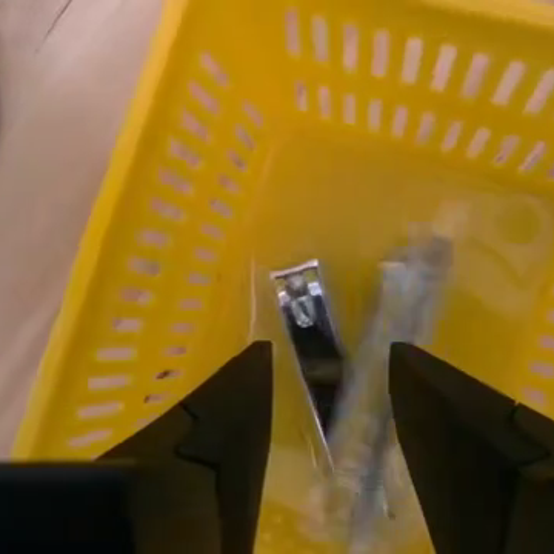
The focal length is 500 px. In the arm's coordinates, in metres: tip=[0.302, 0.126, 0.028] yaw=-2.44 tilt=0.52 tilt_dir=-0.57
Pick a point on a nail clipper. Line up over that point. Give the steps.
Nail clipper: pixel (308, 314)
Going straight down, the gripper lands at: (341, 365)
Error right in the picture ≈ -0.008 m
Error up in the picture ≈ 0.014 m
Picture right, in the arm's axes = (cos(yaw), sin(yaw)) = (cos(-2.44), sin(-2.44)) = (-0.764, -0.645)
Picture up, in the arm's axes = (-sin(yaw), cos(yaw)) = (0.645, -0.764)
Move = error right × picture right + error up × picture up = -0.008 × (-0.764, -0.645) + 0.014 × (0.645, -0.764) = (0.015, -0.006) m
New position = tip + move = (0.302, 0.126) + (0.015, -0.006) = (0.317, 0.120) m
Distance to move = √(0.015² + (-0.006)²) = 0.016 m
Lined up to begin with (within 0.02 m)? 0.016 < 0.02, so yes
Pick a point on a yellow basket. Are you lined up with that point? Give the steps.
Yellow basket: pixel (487, 231)
Going straight down, the gripper lands at: (341, 365)
Error right in the picture ≈ 0.041 m
Error up in the picture ≈ 0.036 m
Picture right, in the arm's axes = (cos(yaw), sin(yaw)) = (cos(-2.44), sin(-2.44)) = (-0.764, -0.645)
Picture up, in the arm's axes = (-sin(yaw), cos(yaw)) = (0.645, -0.764)
Move = error right × picture right + error up × picture up = 0.041 × (-0.764, -0.645) + 0.036 × (0.645, -0.764) = (-0.008, -0.054) m
New position = tip + move = (0.302, 0.126) + (-0.008, -0.054) = (0.294, 0.072) m
Distance to move = √((-0.008)² + (-0.054)²) = 0.055 m
Lined up (within 0.02 m)? 0.055 ≥ 0.02, so no
